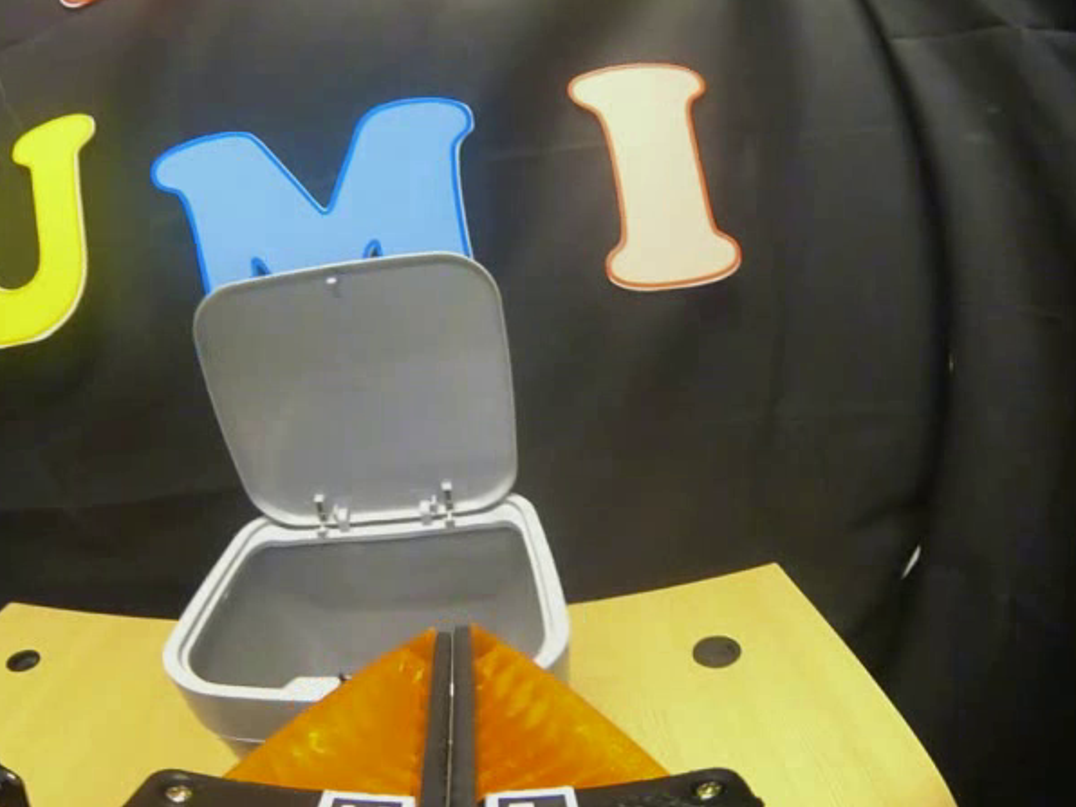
Relative to the camera, the lid sits at a depth of 337 millimetres.
The width of the lid is 188 millimetres.
